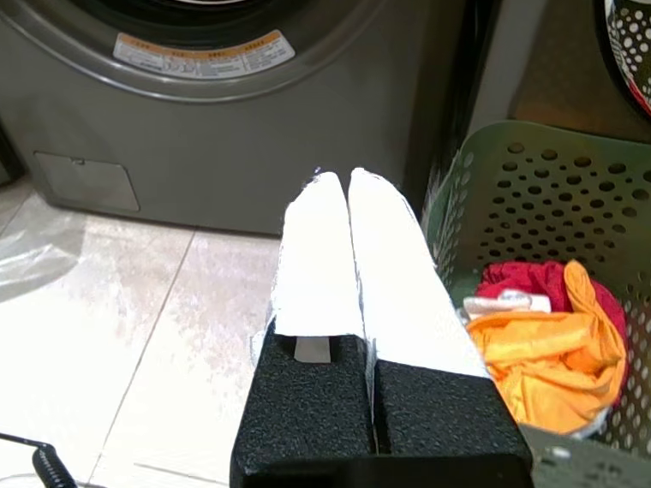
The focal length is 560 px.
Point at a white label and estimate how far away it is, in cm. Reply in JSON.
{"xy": [231, 62], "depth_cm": 74.3}
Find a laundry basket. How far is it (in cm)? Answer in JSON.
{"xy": [555, 194], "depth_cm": 73.1}
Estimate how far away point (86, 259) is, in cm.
96.5
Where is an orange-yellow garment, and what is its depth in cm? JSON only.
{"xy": [555, 353], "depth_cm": 64.2}
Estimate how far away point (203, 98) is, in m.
0.76
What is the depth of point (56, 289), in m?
0.92
